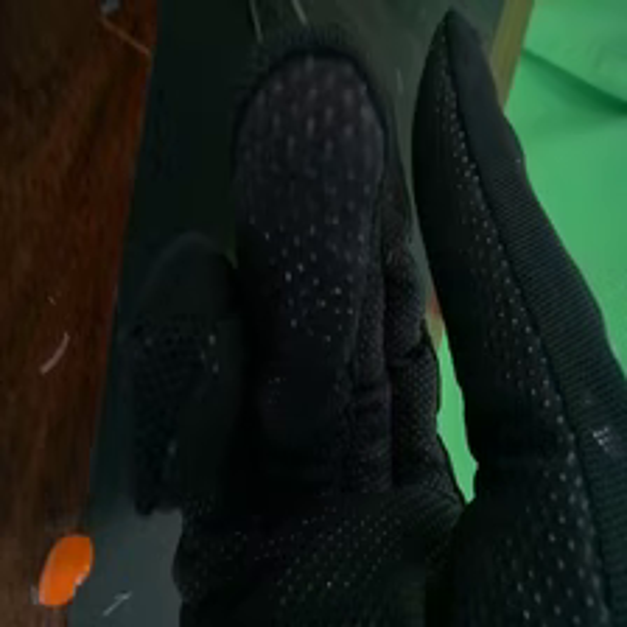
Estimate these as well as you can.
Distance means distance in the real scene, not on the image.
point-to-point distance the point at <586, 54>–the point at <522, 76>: 173 mm
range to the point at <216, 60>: 87 mm
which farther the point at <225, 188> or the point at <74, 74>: the point at <225, 188>
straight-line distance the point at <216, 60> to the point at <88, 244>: 42 mm
